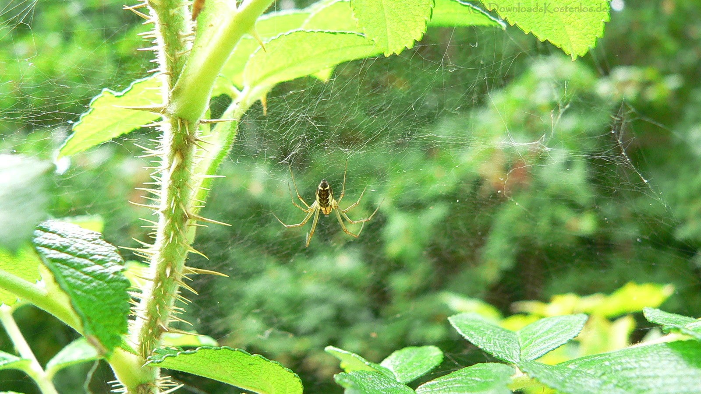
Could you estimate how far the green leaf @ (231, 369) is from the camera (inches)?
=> 3.4
